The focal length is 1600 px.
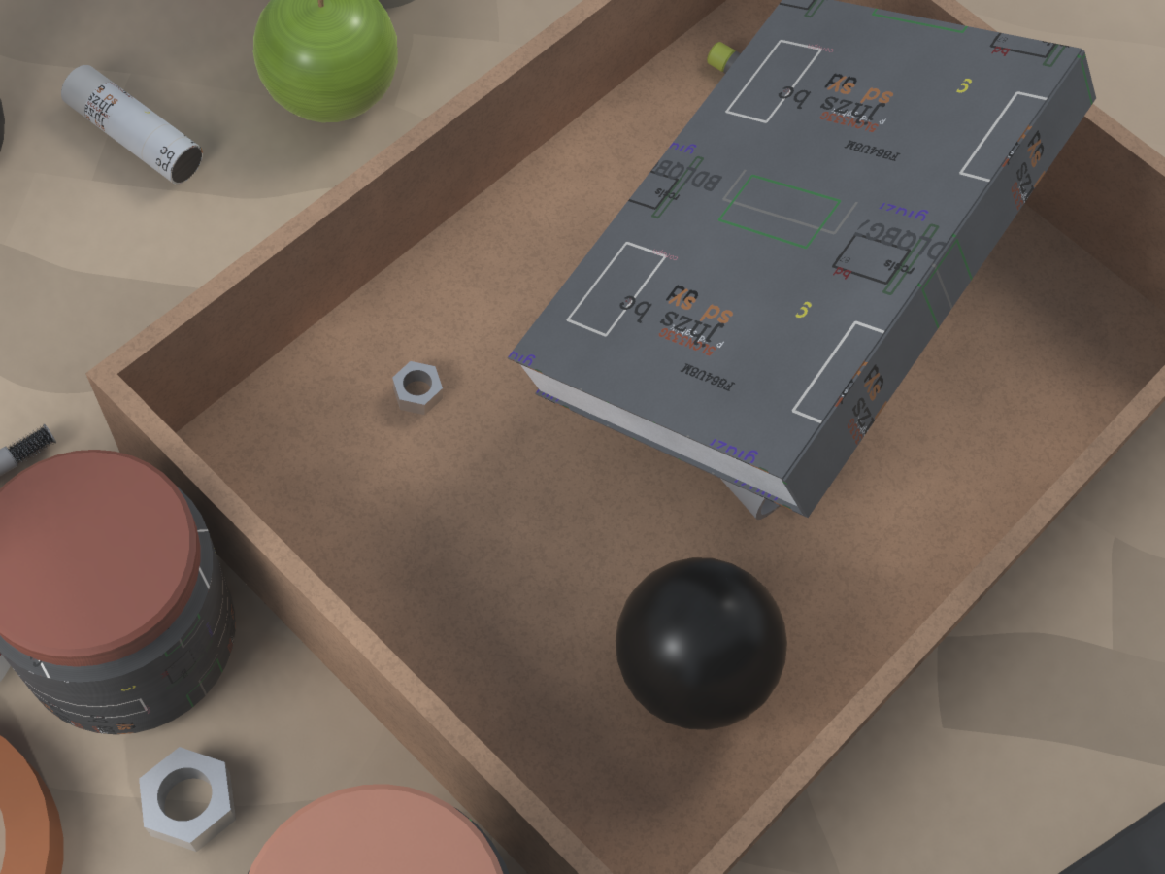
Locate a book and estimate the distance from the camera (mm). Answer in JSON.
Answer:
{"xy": [805, 240], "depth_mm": 602}

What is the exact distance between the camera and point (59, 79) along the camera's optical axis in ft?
2.50

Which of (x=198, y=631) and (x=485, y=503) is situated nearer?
(x=198, y=631)

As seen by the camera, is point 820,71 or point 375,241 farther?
point 375,241

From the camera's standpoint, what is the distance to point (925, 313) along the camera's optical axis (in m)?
0.58

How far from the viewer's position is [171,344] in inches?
24.70

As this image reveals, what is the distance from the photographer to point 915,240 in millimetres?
579

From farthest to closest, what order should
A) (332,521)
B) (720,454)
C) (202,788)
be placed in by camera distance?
(332,521), (202,788), (720,454)

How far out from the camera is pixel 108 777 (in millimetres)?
619

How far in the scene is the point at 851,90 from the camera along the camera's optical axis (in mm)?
635

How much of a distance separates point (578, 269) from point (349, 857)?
26.5 centimetres

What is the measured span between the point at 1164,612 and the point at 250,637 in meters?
0.39

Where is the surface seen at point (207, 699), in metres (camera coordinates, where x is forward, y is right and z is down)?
(0.635, -0.149, 0.105)

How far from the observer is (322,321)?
71.1cm

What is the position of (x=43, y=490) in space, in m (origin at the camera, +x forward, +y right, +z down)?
(0.568, -0.192, 0.019)

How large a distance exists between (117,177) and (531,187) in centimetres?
19.2

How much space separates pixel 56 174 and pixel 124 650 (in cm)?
28.2

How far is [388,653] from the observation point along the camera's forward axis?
57.2 cm
